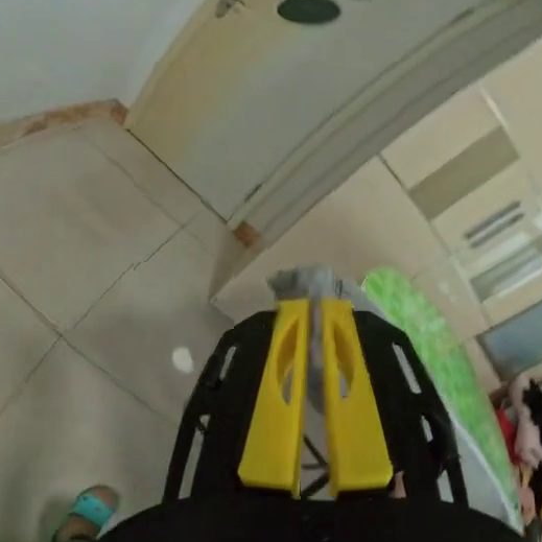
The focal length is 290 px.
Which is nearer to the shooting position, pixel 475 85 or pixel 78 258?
pixel 475 85

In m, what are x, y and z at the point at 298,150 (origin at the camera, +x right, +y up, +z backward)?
(0.142, 0.684, -1.603)

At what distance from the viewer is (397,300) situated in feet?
2.138

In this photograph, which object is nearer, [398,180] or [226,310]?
[398,180]

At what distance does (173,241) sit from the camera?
1.512 meters

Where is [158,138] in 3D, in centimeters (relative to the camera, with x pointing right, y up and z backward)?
(-74.5, 86.9, -176.6)

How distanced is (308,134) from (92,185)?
3.877 feet

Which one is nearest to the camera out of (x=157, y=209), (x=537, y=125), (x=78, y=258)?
(x=537, y=125)

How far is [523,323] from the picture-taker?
1.079m

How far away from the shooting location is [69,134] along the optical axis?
1.440m

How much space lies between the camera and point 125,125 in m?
1.781

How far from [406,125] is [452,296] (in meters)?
0.734

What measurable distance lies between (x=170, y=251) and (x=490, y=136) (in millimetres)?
1467

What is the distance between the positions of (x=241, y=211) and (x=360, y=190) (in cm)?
95.2

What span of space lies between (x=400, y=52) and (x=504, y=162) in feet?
2.803

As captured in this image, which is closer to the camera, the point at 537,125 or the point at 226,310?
the point at 537,125

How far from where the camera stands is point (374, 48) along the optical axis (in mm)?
1226

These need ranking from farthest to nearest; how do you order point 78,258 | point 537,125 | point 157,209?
point 157,209
point 78,258
point 537,125

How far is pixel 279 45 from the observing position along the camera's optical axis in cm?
135.1

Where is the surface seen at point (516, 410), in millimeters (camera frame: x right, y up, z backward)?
(1322, -732, -1106)

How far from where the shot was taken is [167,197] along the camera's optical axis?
1.701 m

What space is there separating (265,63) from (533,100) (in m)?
1.307

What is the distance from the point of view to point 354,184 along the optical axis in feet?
3.299
